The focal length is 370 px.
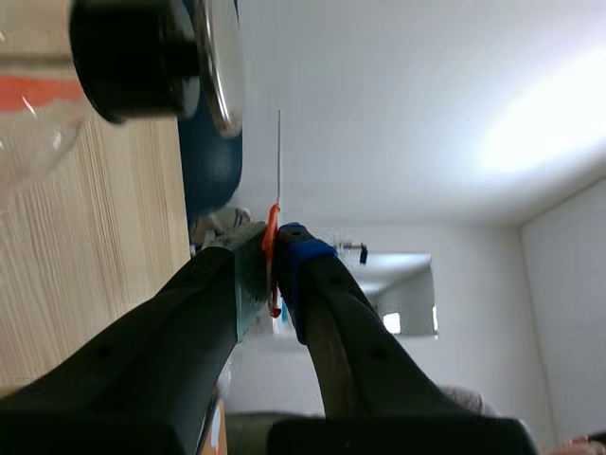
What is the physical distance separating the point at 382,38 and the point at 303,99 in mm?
382

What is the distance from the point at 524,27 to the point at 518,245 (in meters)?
1.945

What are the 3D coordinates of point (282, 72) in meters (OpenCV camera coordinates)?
(-0.092, -0.543, 1.308)

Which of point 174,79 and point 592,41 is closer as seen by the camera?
point 174,79

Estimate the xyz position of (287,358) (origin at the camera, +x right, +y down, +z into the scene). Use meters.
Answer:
(-0.139, 0.874, 2.424)

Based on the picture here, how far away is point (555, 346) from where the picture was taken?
233.1cm

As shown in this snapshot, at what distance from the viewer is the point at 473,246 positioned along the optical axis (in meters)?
2.691

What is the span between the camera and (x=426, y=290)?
2.648 meters

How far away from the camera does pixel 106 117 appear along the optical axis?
0.112 metres

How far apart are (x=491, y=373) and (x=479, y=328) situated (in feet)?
0.966

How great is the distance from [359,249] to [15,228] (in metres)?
1.778

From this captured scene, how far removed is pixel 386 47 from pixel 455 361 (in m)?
2.119

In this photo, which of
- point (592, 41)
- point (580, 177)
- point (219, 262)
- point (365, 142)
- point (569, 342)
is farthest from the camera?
point (569, 342)

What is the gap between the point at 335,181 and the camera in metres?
2.081

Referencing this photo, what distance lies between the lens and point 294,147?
5.772 feet

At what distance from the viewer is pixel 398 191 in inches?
86.46

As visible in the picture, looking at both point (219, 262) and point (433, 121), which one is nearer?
point (219, 262)

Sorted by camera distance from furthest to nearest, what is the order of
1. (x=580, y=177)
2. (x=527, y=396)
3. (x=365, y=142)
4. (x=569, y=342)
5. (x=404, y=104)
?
(x=527, y=396)
(x=569, y=342)
(x=580, y=177)
(x=365, y=142)
(x=404, y=104)

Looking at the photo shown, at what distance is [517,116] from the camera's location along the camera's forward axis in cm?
150.5

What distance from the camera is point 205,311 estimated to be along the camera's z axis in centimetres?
8.4

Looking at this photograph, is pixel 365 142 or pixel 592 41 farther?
pixel 365 142

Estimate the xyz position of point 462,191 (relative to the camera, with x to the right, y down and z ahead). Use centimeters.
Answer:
(91.3, -19.9, 218.5)

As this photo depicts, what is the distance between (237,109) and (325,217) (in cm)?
247.6
